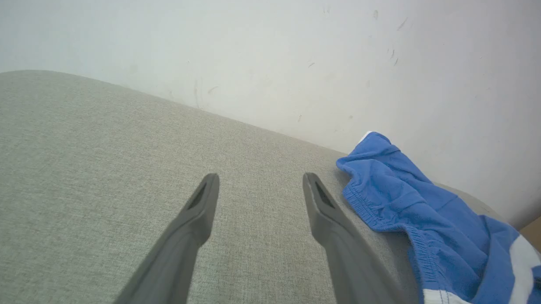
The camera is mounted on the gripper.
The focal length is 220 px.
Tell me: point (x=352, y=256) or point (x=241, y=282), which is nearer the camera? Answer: Point (x=352, y=256).
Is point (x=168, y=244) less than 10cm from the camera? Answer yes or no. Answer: Yes.
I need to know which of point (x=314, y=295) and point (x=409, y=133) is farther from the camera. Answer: Point (x=409, y=133).
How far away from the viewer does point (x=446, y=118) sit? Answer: 56.5cm.
